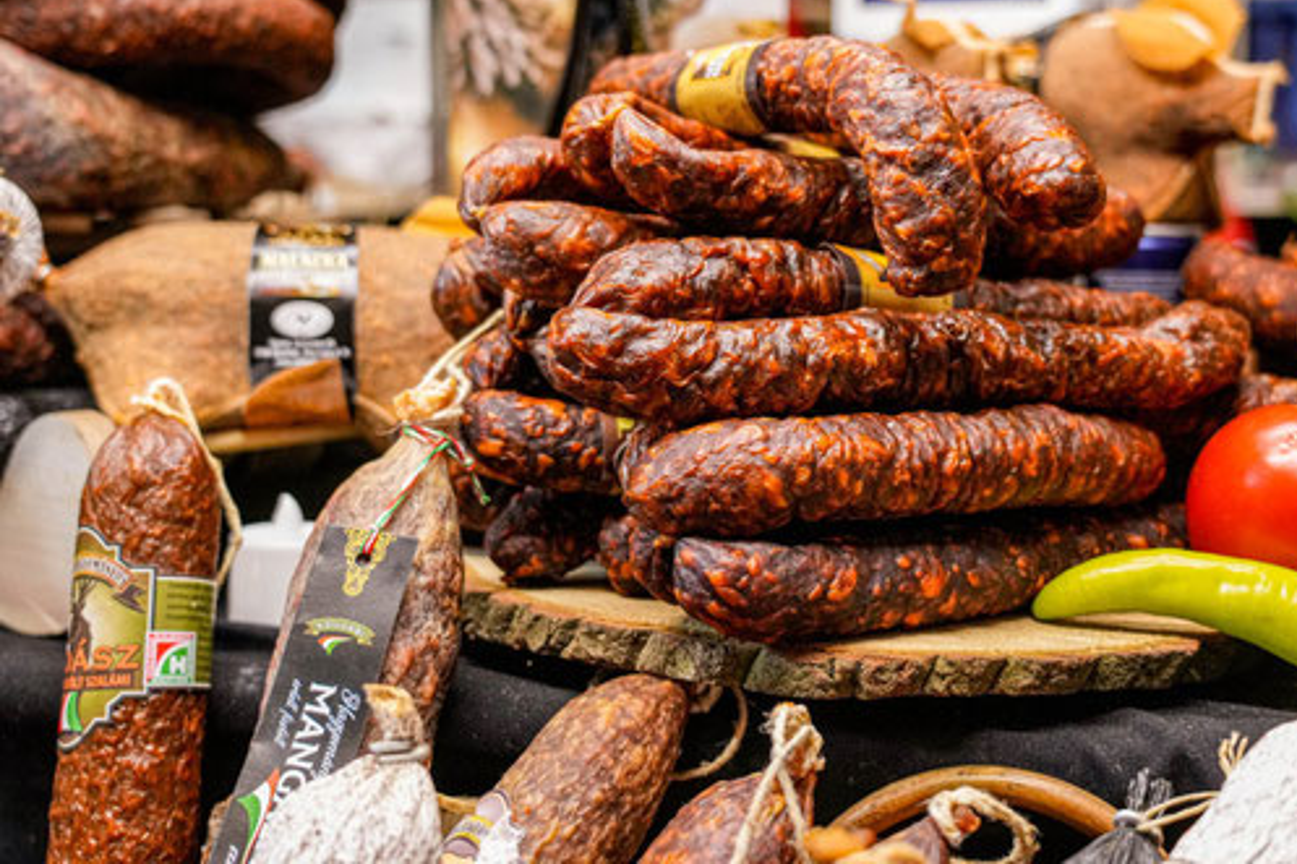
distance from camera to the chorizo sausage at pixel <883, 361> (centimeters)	63.9
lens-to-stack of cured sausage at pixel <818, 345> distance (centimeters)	62.5
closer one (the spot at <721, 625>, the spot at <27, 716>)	spot at <721, 625>
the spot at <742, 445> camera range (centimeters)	60.6
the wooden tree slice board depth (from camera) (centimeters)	61.1
